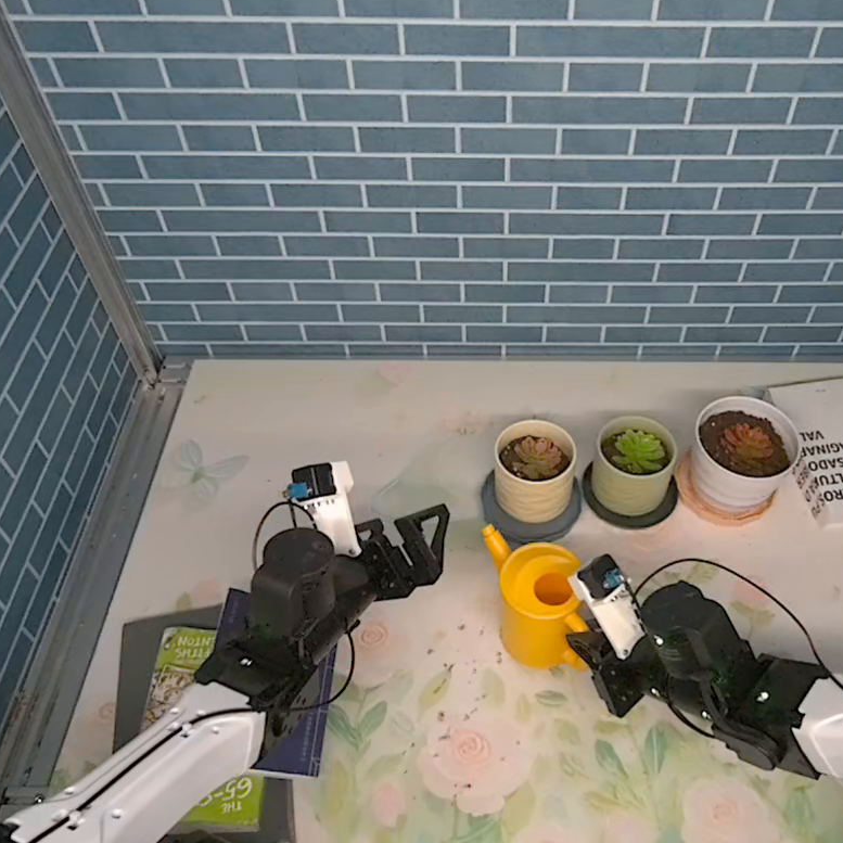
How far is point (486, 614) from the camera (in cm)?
96.0
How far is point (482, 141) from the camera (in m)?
0.988
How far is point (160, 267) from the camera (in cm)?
113.8
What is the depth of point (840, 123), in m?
0.976
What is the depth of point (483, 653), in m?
0.935
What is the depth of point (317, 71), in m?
0.919
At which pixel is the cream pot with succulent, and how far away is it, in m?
(533, 460), 1.010 m
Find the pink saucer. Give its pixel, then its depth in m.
(703, 510), 1.048 m
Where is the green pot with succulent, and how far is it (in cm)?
(635, 456), 101.9 cm
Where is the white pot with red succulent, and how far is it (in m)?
(745, 451), 0.999 m
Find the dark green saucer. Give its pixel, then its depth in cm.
(590, 500), 105.3 cm
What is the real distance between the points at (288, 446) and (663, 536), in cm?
51.8
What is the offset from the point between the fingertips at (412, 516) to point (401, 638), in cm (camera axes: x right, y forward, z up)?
-2.5, 11.1, -15.6
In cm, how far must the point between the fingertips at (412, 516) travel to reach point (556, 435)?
27.0
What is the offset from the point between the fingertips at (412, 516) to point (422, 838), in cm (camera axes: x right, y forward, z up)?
1.3, -3.0, -32.0
